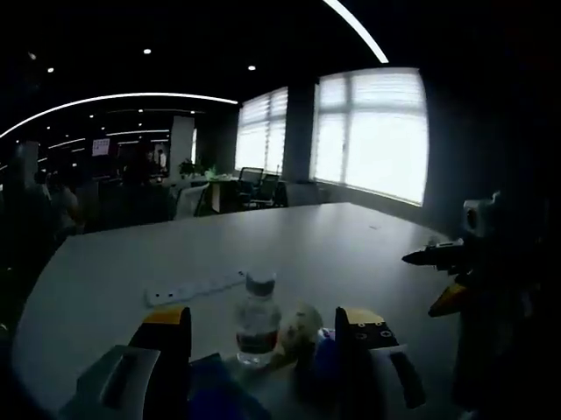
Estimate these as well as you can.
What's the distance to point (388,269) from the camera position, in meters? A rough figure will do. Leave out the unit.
0.49
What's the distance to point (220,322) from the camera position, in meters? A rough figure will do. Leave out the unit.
0.31
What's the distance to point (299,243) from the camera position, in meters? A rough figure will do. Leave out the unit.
0.66
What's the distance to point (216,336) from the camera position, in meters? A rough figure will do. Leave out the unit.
0.28
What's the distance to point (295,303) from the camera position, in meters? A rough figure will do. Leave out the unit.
0.37
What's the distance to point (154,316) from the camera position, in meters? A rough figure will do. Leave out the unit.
0.08
